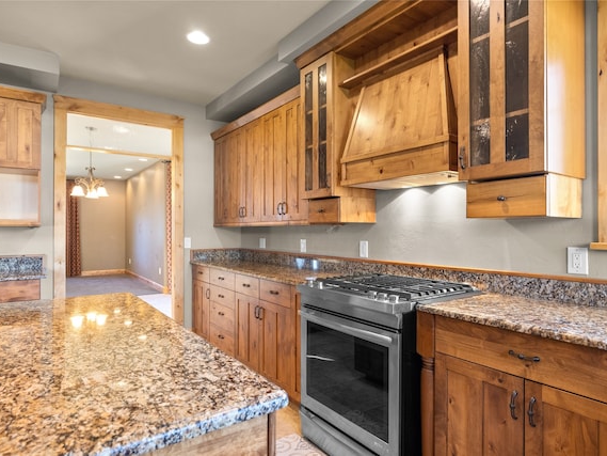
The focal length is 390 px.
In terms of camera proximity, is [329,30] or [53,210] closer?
[329,30]

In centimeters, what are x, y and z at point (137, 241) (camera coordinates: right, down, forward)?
(-411, 34, 975)

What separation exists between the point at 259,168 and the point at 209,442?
318 centimetres

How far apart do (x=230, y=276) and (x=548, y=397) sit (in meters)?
2.69

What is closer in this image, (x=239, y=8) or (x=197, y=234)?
(x=239, y=8)

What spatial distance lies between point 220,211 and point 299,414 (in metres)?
2.49

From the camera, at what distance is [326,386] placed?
2.29 m

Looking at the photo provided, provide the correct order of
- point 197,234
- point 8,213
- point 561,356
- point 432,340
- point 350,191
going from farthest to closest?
point 197,234 → point 8,213 → point 350,191 → point 432,340 → point 561,356

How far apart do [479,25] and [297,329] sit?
6.70 ft

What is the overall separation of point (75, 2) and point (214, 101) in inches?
74.0

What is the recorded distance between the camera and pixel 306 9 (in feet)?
8.50

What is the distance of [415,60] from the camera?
229 centimetres

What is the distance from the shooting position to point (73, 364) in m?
0.97

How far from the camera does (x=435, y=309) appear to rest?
1726 millimetres

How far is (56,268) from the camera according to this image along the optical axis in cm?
363

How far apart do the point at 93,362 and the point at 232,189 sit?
3.37m

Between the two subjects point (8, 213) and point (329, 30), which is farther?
point (8, 213)

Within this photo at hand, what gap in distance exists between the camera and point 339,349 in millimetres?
2169

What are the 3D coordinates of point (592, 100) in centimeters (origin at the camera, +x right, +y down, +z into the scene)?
(133, -58, 178)

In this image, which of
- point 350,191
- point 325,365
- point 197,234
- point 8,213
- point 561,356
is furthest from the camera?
point 197,234

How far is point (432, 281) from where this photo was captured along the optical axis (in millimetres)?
2367

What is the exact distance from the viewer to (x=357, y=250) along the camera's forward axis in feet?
10.1

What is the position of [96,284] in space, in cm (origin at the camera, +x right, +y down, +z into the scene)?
(-453, 124, 866)
